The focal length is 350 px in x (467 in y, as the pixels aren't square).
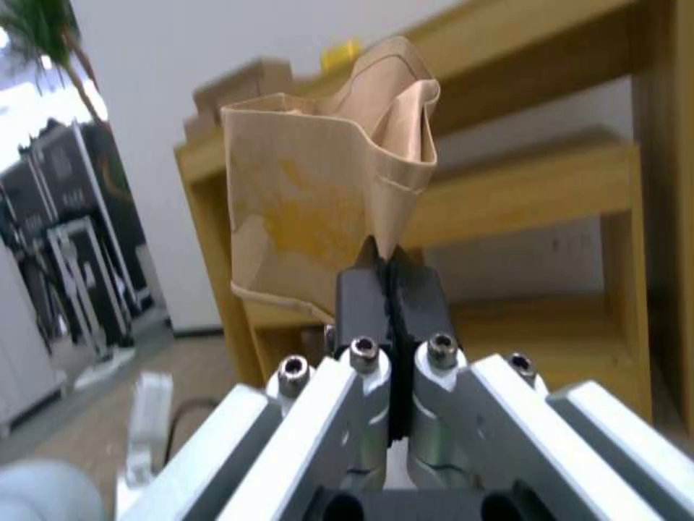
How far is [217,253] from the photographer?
1384mm

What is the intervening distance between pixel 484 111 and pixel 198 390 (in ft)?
5.169

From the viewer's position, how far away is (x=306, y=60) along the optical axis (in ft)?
4.996

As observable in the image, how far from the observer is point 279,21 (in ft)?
5.051

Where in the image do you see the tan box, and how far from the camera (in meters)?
[318, 188], 0.152 meters

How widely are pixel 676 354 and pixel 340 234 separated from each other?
3.148 feet

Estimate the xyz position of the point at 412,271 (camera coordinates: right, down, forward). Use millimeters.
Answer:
(22, 3, 123)

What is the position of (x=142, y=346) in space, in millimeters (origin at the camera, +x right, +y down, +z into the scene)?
(-1609, 503, 2741)

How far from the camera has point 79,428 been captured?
1.886 meters

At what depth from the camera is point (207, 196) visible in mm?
1362

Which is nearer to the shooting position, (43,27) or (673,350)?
(673,350)

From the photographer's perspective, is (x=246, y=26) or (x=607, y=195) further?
(x=246, y=26)

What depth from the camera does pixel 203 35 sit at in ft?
5.745

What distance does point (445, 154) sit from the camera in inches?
50.77

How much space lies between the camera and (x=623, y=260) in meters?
0.813

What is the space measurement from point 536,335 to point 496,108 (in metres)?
0.561

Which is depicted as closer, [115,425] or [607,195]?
[607,195]

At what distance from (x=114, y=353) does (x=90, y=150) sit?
4.942 feet
